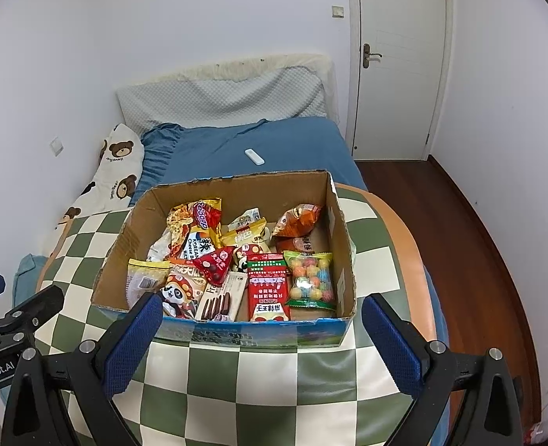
- depth of pixel (337, 293)
- 12 inches
- Tell me how far into the scene pixel (197, 356) sits, measured from the camera.
- 12 inches
- What's farther from the viewpoint: pixel (435, 163) or pixel (321, 59)?
- pixel (435, 163)
- Which is farther from the spot the photo was taken from, pixel (365, 280) or pixel (443, 258)?
- pixel (443, 258)
- what is distance of pixel (91, 254) to the camera
- 17 inches
- Give the 3D distance separating pixel (435, 163) and pixel (337, 293).
- 85 inches
- Distance from pixel (365, 280) to pixel (321, 59)?
- 58 inches
- How far is pixel (91, 254) located from pixel (443, 258)?
- 66 inches
